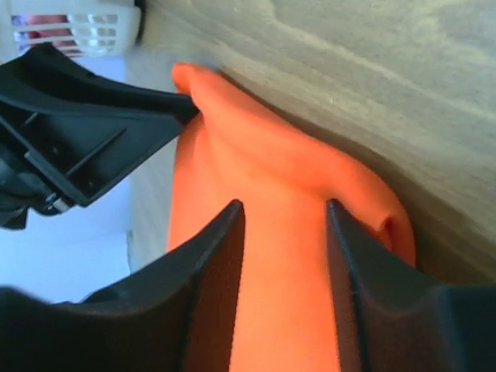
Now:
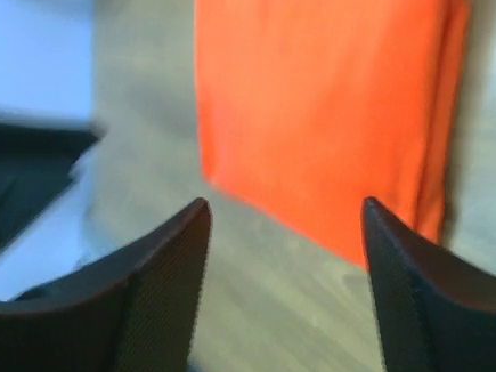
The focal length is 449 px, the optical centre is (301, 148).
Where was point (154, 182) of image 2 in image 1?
hidden
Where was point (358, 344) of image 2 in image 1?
out of view
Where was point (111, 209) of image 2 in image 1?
[147, 251]
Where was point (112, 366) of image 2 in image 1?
on the gripper
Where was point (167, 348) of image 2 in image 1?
on the gripper
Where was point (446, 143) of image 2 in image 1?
out of view
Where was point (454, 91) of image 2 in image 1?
out of view
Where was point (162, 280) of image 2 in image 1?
on the gripper
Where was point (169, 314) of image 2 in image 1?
on the gripper
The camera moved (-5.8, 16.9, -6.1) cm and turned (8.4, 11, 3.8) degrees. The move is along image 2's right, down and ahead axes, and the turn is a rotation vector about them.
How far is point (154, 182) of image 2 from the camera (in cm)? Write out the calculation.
In image 1: hidden, so can't triangulate
Estimated depth ~ 48.6 cm
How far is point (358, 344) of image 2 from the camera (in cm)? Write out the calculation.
In image 1: out of view, so can't triangulate
Estimated depth ~ 25.7 cm
